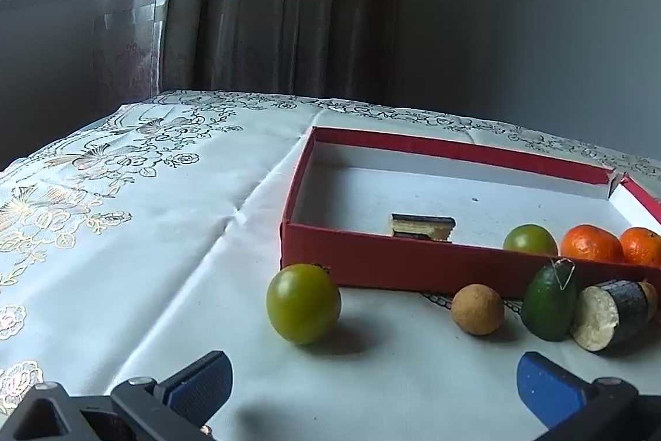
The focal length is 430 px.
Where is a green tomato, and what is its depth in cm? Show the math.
Position in the image: (302, 297)
Opposite edges: (275, 276), (329, 329)
Size in the image = √((329 − 275)² + (329 − 276)²) = 76 px
Real size ≈ 3.2 cm
Depth = focal length × real size ÷ size in the image = 430 × 3.2 ÷ 76 = 18.1 cm
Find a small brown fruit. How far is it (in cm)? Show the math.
Position in the image: (476, 305)
Opposite edges: (451, 309), (504, 309)
Size in the image = 504 − 451 = 53 px
Real size ≈ 2.6 cm
Depth = focal length × real size ÷ size in the image = 430 × 2.6 ÷ 53 = 21.1 cm
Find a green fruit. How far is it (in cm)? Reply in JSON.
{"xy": [550, 297], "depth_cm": 20.6}
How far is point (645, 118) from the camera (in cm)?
99.6
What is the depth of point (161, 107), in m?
0.515
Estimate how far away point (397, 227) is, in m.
0.226
